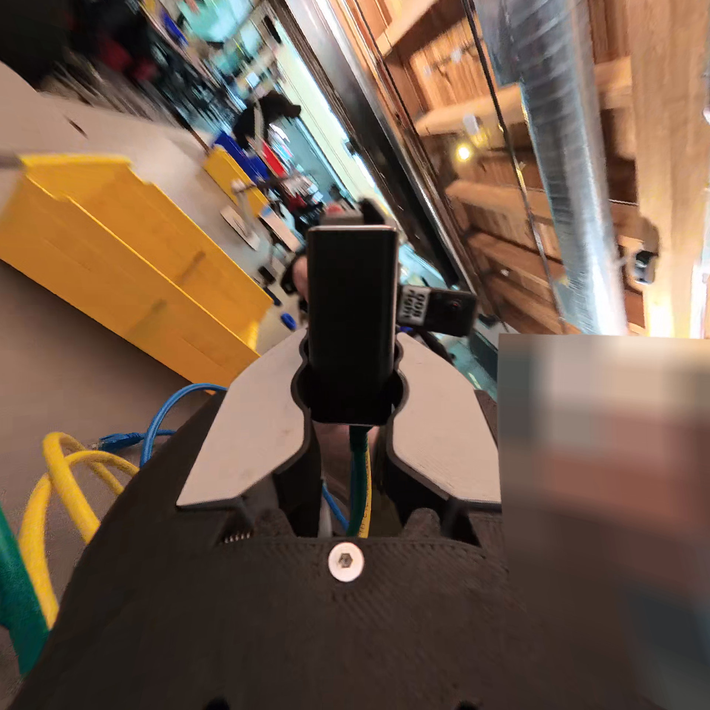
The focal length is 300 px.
Which has more distance from the camera: the point at (148, 92) or the point at (664, 271)?
I think the point at (148, 92).
i need the depth for the point at (216, 638)
I need it in m.
It's about 0.04m away.
From where this photo was taken, how far away is the point at (171, 325)? I need it in m.
0.35m or so.
Which object, the point at (273, 350) or the point at (519, 140), has more distance to the camera?
My answer is the point at (519, 140).
What's the range from the camera to the point at (436, 25)? I need it in m.
The depth is 3.70m.
The point at (519, 140) is how far from the point at (436, 25)? I need it in m.
The distance is about 1.76m.
